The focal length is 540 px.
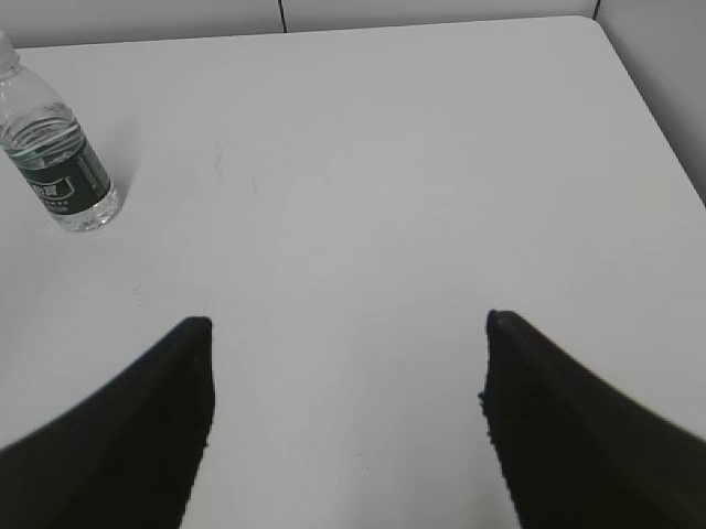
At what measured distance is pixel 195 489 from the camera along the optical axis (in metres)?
0.339

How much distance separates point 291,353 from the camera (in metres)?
0.396

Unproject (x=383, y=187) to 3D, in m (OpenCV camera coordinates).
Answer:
(0.026, -0.052, 0.500)

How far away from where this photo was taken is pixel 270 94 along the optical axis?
60.4 centimetres

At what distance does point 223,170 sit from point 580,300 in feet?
1.117

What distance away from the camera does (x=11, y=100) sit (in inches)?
15.10

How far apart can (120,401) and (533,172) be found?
47.3 cm

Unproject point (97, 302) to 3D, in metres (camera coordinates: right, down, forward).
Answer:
(-0.205, 0.046, 0.434)

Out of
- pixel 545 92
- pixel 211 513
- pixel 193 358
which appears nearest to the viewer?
pixel 193 358

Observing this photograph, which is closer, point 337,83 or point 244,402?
point 244,402

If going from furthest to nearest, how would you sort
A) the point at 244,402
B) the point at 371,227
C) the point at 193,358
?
the point at 371,227 > the point at 244,402 > the point at 193,358

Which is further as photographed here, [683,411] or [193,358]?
[683,411]

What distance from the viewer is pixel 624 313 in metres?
0.404

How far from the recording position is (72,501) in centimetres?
6.2

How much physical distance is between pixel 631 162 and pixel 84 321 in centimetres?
49.2

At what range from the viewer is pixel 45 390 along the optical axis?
387 millimetres

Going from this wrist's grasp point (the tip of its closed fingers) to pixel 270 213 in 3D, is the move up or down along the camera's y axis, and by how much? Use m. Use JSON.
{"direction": "up", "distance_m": 0.053}

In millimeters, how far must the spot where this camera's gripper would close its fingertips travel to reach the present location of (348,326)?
289

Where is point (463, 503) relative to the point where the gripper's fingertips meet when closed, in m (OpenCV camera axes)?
(0.066, 0.130, 0.205)

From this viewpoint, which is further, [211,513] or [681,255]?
[681,255]

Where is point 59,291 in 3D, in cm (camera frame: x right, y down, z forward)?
(-24.0, 3.8, 44.3)

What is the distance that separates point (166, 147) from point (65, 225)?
0.435 ft

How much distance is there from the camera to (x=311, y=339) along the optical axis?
402 mm

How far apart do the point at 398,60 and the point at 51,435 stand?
616 millimetres

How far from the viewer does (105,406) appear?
8.3 cm

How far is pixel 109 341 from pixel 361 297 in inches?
7.58

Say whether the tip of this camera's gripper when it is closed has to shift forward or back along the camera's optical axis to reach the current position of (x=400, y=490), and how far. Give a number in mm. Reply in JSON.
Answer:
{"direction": "forward", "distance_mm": 211}
